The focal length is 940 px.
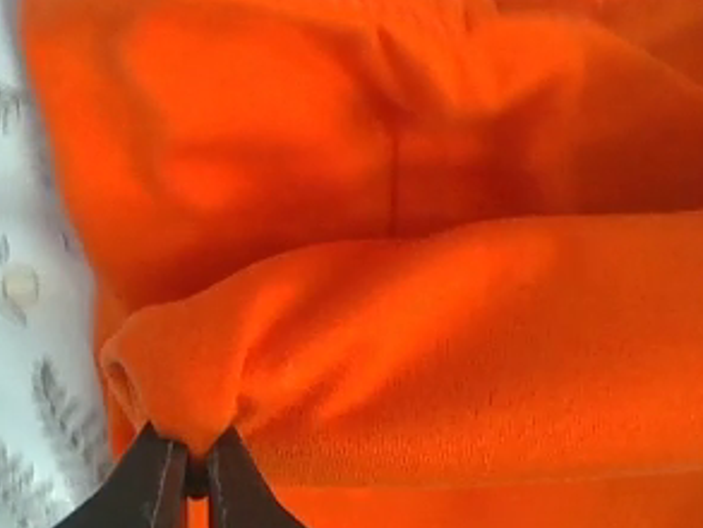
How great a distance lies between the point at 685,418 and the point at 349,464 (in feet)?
0.183

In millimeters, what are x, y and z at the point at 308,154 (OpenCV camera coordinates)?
(-9, -21, 185)

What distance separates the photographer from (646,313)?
165 millimetres

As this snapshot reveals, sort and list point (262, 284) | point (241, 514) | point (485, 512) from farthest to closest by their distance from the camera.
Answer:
point (485, 512), point (262, 284), point (241, 514)

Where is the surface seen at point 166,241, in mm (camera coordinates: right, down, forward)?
(-36, -4, 179)

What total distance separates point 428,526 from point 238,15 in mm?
122

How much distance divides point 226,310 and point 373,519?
3.25 inches

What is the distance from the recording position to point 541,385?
0.161 m

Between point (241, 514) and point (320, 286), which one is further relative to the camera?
point (320, 286)

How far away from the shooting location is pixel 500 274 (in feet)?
0.540

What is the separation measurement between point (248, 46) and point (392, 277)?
49 millimetres

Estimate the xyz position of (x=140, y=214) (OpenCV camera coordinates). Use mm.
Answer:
(-40, -9, 177)

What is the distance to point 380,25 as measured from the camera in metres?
0.167

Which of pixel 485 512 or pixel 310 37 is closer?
pixel 310 37

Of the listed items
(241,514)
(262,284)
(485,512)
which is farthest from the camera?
(485,512)

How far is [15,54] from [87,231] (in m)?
0.035

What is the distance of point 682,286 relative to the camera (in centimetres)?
16.6

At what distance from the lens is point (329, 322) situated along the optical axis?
0.155m

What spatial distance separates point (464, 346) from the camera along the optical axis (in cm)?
16.1

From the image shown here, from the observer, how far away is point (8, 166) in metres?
0.171

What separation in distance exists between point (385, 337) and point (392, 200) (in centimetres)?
4.7

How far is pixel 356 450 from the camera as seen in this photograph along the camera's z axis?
0.508ft
